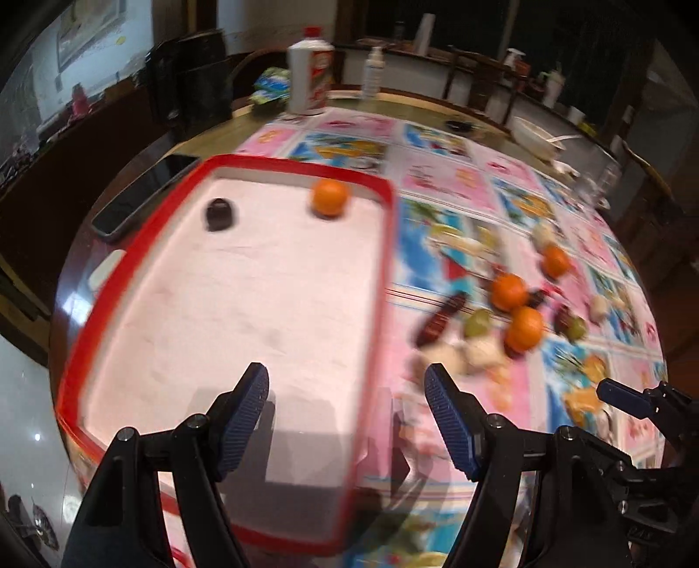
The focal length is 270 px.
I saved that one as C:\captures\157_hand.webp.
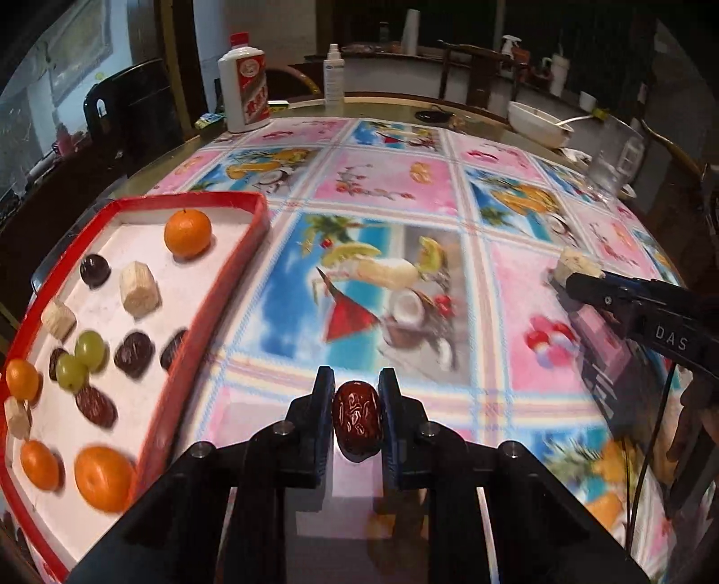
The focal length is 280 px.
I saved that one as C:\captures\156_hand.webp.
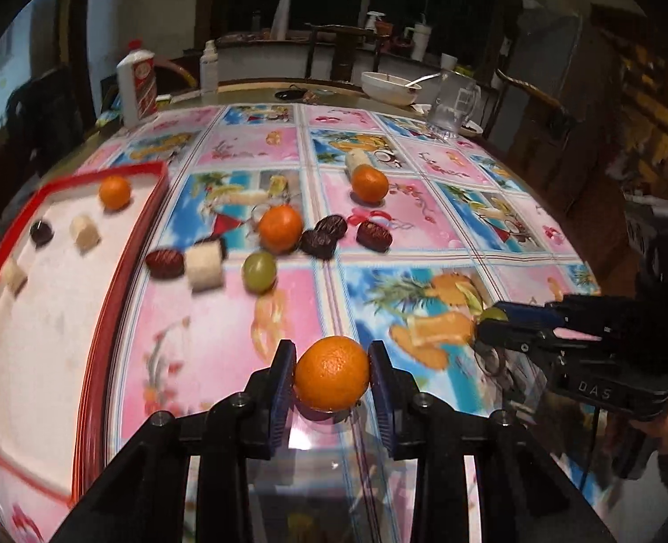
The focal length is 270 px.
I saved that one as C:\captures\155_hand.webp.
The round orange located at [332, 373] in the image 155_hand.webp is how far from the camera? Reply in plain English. Seen from the camera, the round orange located at [332, 373] in the image 155_hand.webp lies at a depth of 4.1 inches.
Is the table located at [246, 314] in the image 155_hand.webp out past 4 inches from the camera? Yep.
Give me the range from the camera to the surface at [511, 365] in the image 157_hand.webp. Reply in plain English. The depth of the surface at [511, 365] in the image 157_hand.webp is 7.1 inches.
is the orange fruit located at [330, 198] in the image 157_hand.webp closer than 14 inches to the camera Yep.
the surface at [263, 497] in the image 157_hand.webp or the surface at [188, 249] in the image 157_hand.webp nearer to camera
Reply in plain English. Between the surface at [263, 497] in the image 157_hand.webp and the surface at [188, 249] in the image 157_hand.webp, the one closer to the camera is the surface at [263, 497] in the image 157_hand.webp.
